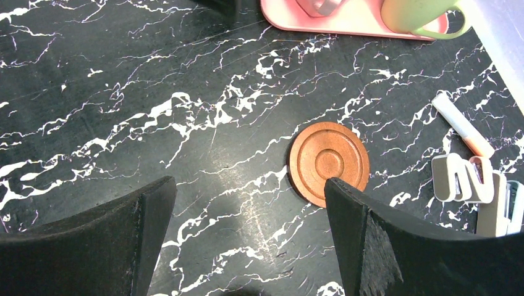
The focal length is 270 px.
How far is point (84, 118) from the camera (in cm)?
28.8
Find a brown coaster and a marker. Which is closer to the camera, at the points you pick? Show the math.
Brown coaster: at (328, 154), depth ≈ 34.2 cm
Marker: at (479, 145), depth ≈ 38.7 cm
Depths: 34.2 < 38.7
Answer: brown coaster
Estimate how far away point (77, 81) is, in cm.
29.3
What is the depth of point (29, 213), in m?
0.262
